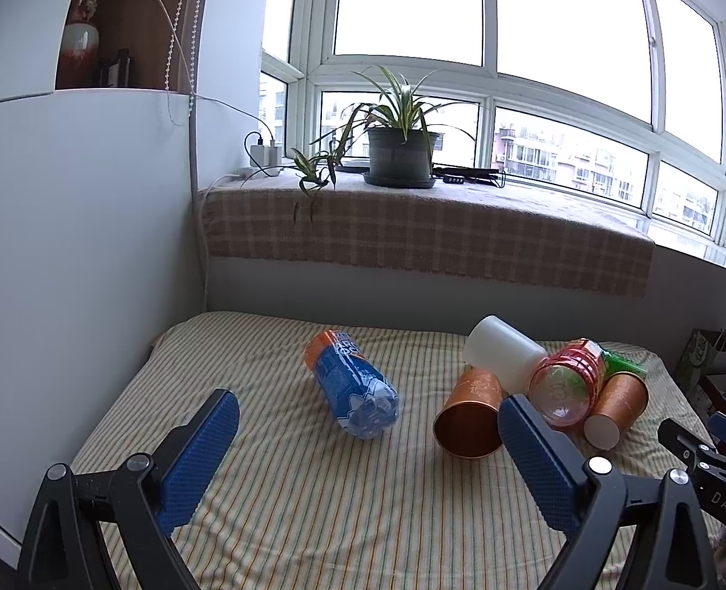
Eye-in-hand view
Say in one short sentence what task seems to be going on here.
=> The robot seems to be picking up or sorting bottles and cups lying on a striped surface.
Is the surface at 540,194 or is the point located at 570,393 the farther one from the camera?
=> the surface at 540,194
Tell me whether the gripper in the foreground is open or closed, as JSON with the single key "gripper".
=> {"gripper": "open"}
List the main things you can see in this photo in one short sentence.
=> A potted plant on a windowsill, plastic bottles, brown cups, a white cylinder and black gripper jaws are in view over a striped cloth.
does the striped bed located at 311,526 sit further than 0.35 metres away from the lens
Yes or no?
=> no
